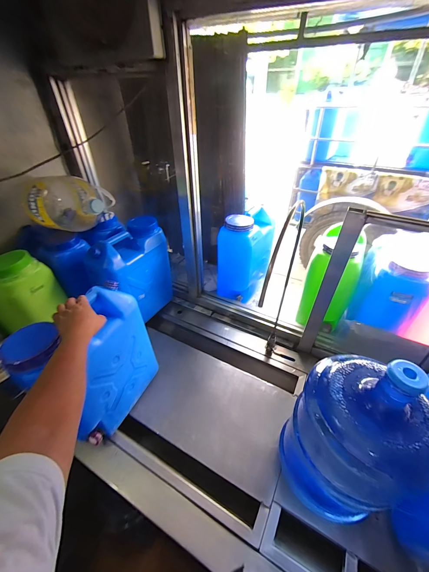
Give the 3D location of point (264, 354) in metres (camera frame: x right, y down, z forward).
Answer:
(0.206, 0.284, 1.006)

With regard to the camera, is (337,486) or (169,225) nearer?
(337,486)

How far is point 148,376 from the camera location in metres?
0.846

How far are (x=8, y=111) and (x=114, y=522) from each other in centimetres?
144.1

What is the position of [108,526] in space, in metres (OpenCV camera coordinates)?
(-0.346, 0.788, 0.793)

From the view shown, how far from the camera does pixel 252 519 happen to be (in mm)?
616

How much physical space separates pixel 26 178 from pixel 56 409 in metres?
1.035

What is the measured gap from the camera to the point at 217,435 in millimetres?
758

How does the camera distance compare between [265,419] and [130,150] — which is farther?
[130,150]

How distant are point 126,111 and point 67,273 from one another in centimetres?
86.9

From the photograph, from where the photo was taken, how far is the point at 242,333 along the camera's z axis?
1070 mm

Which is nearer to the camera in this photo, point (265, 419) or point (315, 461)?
point (315, 461)

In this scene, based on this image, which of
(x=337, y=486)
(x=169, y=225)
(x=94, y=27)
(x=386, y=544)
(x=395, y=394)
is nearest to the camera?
(x=395, y=394)

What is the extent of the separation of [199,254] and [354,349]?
729 mm

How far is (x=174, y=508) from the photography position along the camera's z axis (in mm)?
667

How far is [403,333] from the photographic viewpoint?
866 millimetres

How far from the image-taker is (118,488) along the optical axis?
2.217ft

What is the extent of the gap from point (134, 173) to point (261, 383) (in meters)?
1.240

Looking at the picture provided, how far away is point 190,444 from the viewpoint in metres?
0.736

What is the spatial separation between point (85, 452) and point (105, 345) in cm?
34.2

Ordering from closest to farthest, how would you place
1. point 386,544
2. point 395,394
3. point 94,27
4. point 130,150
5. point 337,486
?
1. point 395,394
2. point 337,486
3. point 386,544
4. point 94,27
5. point 130,150

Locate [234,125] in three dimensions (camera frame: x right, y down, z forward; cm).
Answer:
(8.4, -67.2, 101.2)

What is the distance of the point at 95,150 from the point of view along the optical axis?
3.567 ft
